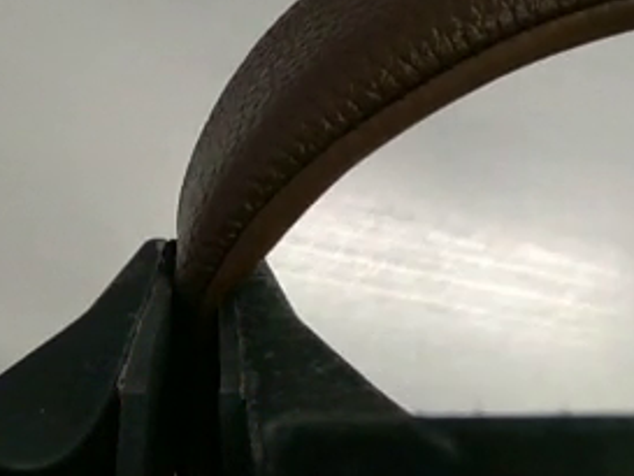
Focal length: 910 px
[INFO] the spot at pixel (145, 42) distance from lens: 13.6 inches
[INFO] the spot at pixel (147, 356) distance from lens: 3.8 inches
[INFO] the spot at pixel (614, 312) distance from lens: 14.4 inches
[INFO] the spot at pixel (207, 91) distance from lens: 13.6 inches
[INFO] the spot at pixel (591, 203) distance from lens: 14.8 inches
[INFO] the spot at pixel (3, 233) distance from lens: 12.4 inches
